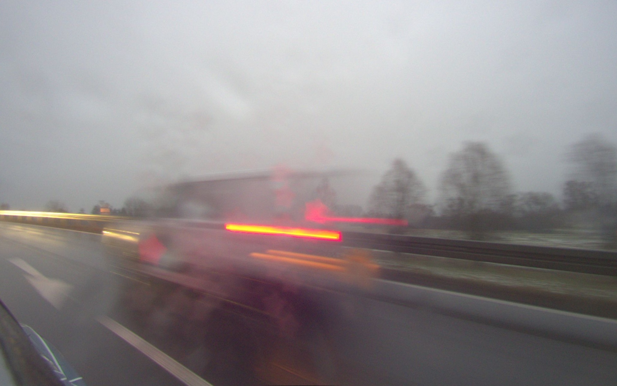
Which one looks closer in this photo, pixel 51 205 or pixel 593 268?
pixel 593 268

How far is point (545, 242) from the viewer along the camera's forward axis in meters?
4.37

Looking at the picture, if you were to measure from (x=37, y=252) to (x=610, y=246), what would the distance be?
41.8 feet

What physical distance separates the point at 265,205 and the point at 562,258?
13.2 ft

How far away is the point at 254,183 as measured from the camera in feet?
12.0

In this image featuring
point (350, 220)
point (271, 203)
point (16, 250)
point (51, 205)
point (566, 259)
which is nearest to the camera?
point (350, 220)

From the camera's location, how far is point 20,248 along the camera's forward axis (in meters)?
10.1

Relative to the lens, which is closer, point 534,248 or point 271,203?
point 271,203

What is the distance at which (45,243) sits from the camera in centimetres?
1095

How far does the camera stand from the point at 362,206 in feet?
8.87

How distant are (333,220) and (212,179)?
2006mm

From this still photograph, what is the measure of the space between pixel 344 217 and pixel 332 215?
0.39ft

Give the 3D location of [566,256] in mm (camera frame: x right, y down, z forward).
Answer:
(3495, 838, 4266)

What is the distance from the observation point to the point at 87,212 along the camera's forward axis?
46.5ft

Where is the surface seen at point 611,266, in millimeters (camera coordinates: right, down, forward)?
(3839, 902, 4006)

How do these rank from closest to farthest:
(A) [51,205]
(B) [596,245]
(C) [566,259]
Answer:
(B) [596,245] → (C) [566,259] → (A) [51,205]

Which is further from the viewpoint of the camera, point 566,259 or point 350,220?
point 566,259

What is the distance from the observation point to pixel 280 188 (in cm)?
332

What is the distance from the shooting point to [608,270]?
3967mm

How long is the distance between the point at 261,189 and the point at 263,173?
176 mm

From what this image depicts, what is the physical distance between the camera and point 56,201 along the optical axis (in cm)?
4389

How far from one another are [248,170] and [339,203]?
4.58 ft

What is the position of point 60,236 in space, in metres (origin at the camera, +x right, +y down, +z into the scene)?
(-9.88, 1.77, 13.02)
